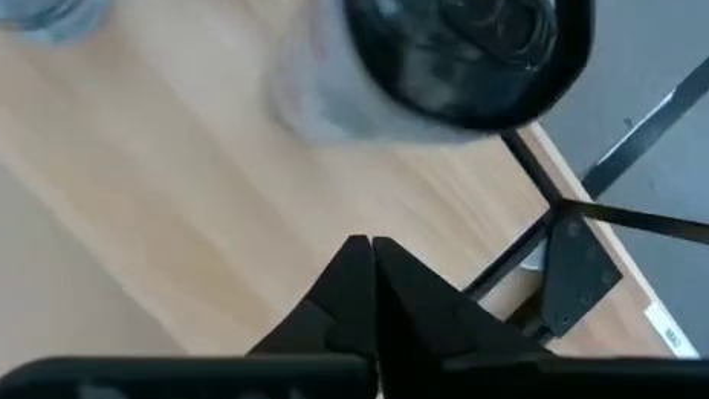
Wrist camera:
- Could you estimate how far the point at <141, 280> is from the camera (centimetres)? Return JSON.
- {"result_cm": 21.8}
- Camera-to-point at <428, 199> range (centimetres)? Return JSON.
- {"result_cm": 25.1}
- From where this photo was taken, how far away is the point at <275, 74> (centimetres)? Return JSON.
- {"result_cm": 22.2}
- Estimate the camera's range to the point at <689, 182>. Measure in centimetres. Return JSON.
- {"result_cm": 128.4}
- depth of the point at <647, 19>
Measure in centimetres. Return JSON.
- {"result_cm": 123.7}
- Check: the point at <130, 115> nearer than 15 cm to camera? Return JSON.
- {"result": false}
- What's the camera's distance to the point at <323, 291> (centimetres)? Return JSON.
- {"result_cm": 7.8}
